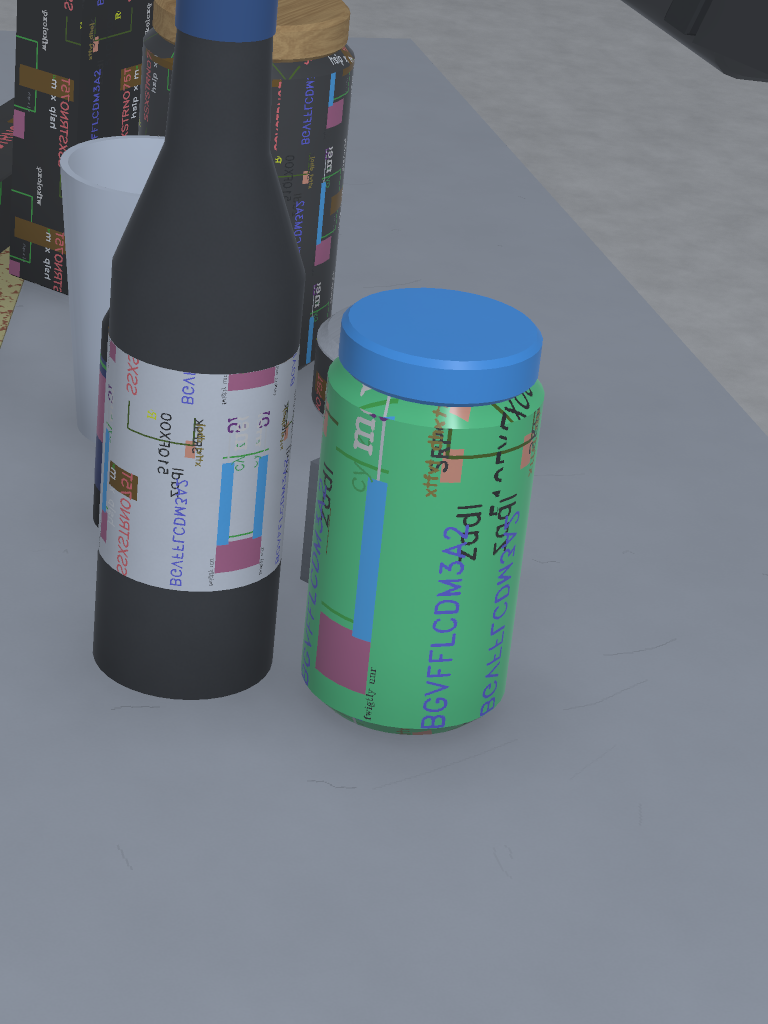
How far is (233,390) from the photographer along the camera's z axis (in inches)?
30.31

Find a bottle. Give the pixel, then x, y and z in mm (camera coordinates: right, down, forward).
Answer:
[201,379], at (-55, -40, 766)

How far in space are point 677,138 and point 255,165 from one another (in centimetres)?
283.0

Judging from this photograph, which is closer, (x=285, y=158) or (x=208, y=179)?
(x=208, y=179)

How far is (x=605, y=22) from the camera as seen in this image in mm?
4033

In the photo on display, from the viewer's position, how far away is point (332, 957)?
0.701 meters

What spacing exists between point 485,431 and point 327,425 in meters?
0.053

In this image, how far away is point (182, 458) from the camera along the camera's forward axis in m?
0.778

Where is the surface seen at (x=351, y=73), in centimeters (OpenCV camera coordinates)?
(-1.3, -17.7, 101.9)

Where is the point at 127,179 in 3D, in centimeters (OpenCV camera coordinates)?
(-10.0, -13.0, 98.4)

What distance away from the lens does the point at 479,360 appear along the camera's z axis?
75.3cm

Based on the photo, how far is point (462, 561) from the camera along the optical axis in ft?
2.552

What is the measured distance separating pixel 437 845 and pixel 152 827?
0.279 ft

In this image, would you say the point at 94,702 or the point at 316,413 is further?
the point at 316,413

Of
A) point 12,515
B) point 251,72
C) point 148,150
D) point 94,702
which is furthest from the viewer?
point 148,150

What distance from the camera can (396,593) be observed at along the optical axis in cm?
78.1

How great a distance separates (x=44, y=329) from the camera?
1.078 meters

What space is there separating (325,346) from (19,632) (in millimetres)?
218
